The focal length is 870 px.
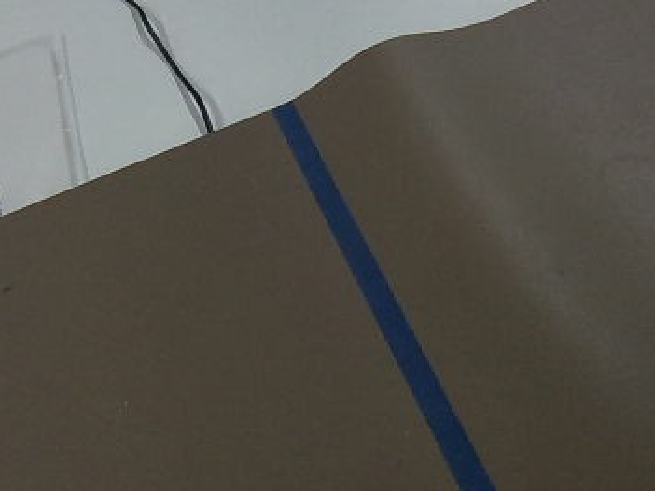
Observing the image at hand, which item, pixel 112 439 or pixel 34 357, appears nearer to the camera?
pixel 112 439

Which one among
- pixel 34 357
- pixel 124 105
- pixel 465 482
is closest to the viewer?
pixel 465 482

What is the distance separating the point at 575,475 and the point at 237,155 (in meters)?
0.191

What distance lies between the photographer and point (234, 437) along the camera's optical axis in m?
0.300

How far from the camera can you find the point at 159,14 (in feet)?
1.982

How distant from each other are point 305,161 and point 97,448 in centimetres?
14.2

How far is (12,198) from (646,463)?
1.304ft

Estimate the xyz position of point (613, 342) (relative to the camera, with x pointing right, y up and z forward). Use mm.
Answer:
(98, -33, 296)

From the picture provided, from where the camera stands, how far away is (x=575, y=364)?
293 mm

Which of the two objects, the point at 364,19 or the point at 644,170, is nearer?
the point at 644,170

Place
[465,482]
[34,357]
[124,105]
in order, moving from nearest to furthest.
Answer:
1. [465,482]
2. [34,357]
3. [124,105]

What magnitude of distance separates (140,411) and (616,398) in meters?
0.166

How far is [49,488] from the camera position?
301 mm

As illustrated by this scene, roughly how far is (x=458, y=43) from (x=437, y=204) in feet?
0.289

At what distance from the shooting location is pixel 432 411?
0.959 feet

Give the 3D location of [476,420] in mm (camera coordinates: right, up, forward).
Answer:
(50, -59, 288)

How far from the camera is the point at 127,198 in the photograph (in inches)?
14.61

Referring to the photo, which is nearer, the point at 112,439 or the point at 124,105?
the point at 112,439

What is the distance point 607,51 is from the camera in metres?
0.373

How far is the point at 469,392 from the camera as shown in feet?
0.965

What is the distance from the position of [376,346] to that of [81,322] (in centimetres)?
11.7

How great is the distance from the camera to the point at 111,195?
37.4cm

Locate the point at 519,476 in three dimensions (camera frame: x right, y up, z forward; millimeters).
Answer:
(62, -74, 275)
